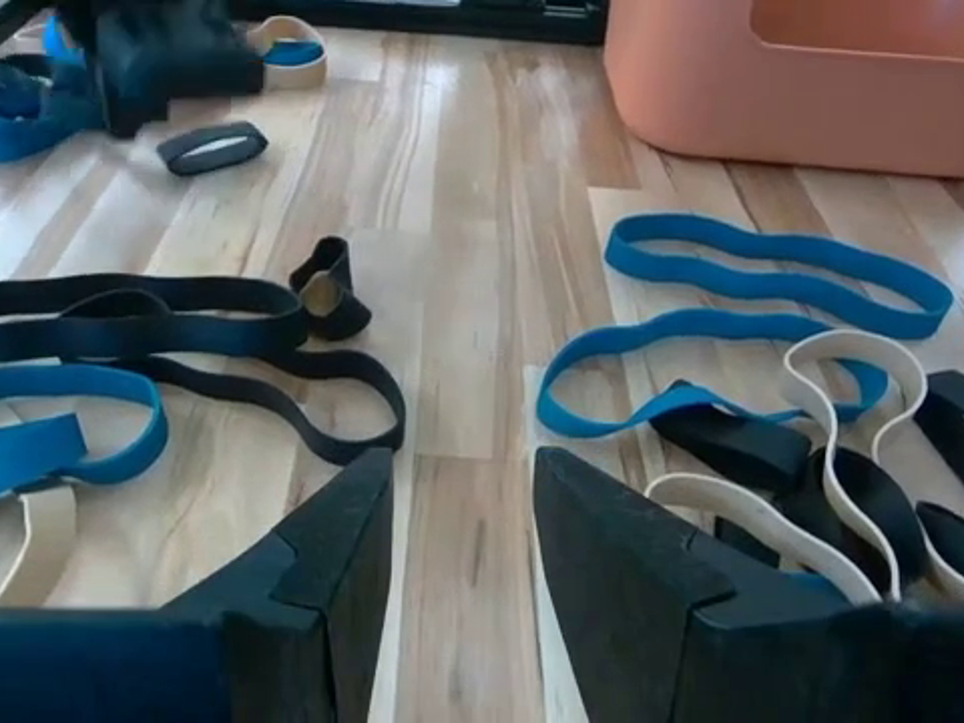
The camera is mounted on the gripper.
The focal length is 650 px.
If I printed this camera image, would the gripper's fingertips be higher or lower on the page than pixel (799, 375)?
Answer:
In the camera image, the gripper's fingertips appear lower than pixel (799, 375).
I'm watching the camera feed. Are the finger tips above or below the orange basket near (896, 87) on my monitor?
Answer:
The finger tips appear below the orange basket near (896, 87) in the frame.
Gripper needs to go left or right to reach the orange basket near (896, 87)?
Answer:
Right, that's it.
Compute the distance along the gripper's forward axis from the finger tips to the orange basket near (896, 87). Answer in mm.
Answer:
Estimated 278 millimeters.
